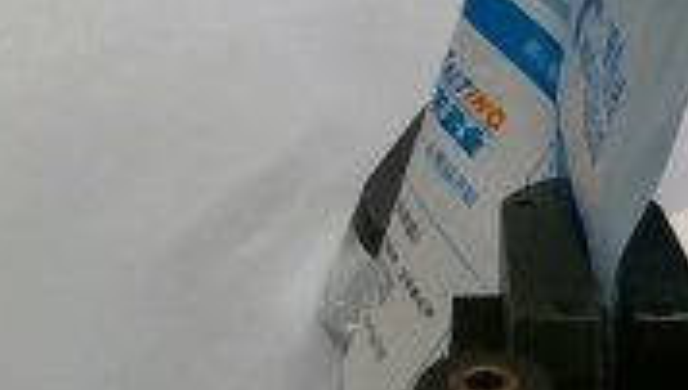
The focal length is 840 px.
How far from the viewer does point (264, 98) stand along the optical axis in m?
0.40

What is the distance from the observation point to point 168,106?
0.39m

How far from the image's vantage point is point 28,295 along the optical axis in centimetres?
32.2

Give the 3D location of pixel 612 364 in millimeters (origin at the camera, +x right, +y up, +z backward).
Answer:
(28, -18, -85)

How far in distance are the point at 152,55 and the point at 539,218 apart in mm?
325

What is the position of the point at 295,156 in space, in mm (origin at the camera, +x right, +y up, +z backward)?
(-20, 17, -386)

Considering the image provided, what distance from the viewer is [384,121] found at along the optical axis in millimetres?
410

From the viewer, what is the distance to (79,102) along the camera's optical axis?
1.242 ft

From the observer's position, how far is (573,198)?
10.7cm

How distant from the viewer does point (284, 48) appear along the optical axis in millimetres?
424

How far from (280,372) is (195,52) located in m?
0.17

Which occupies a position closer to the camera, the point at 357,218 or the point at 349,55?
the point at 357,218

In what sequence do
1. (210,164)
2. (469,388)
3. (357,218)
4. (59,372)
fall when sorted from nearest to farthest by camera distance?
1. (469,388)
2. (357,218)
3. (59,372)
4. (210,164)

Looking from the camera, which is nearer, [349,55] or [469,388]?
[469,388]

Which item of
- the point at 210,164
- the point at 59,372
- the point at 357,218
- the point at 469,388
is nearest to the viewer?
the point at 469,388

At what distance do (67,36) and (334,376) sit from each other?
194 mm

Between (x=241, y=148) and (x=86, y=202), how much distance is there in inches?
2.69

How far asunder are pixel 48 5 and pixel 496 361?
1.225ft

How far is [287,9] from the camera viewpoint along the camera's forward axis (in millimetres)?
440

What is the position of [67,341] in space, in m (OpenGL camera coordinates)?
(-0.096, -0.052, -0.315)

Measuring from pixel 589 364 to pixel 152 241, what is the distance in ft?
0.93

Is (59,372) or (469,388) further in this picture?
(59,372)

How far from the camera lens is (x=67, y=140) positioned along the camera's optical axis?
0.36m
